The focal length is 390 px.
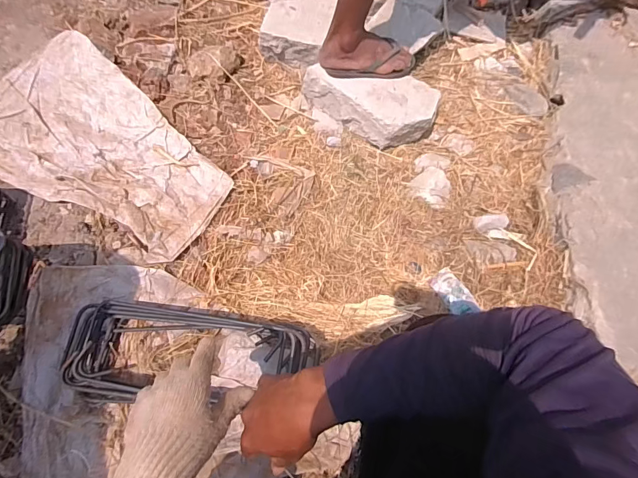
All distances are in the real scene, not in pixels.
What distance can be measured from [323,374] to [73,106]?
99.9 centimetres

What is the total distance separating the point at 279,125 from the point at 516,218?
640 millimetres

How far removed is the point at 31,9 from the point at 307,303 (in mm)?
1206

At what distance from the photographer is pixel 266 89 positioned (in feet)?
3.496

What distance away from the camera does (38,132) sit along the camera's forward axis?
0.931 m

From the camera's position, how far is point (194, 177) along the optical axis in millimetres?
911

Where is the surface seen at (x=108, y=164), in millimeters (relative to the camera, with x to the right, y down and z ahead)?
(-499, -174, 900)

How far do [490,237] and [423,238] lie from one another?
173 mm

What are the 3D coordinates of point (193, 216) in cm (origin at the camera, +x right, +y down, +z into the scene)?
(-29.2, -5.0, 88.5)

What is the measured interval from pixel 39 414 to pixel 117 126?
668mm

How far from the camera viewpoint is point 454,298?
82.8 cm

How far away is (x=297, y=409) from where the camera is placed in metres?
0.349

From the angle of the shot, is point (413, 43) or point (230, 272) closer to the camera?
point (230, 272)

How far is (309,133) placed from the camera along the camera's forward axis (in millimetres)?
1012

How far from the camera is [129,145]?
36.51 inches

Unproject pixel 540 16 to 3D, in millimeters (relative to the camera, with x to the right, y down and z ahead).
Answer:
(716, -718, 1336)

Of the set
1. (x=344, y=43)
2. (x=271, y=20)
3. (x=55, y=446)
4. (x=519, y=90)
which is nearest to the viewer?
(x=55, y=446)

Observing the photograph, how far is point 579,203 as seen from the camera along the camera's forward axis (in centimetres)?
98.0

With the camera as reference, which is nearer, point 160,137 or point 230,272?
point 230,272

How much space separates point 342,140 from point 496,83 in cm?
54.7

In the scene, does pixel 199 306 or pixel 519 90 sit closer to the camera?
pixel 199 306

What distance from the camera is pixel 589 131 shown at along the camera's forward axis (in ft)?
3.592

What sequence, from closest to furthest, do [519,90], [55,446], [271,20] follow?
[55,446] < [271,20] < [519,90]
